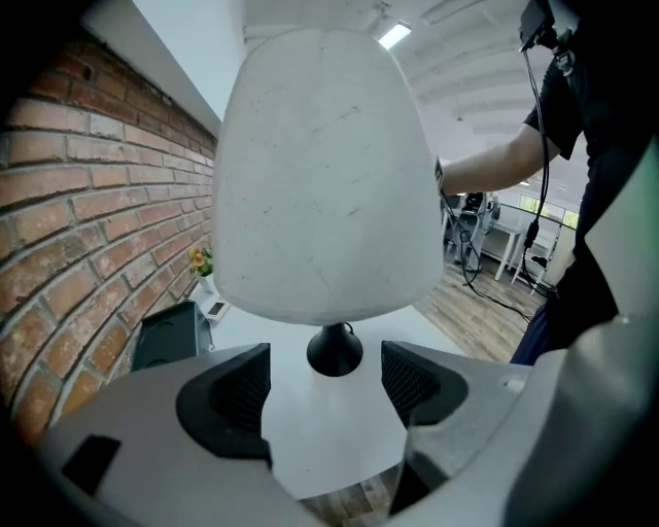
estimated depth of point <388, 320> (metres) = 0.321
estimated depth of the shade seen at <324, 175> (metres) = 0.065
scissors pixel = Not in view.
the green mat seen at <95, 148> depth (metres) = No green mat in view.
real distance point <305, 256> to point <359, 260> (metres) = 0.026
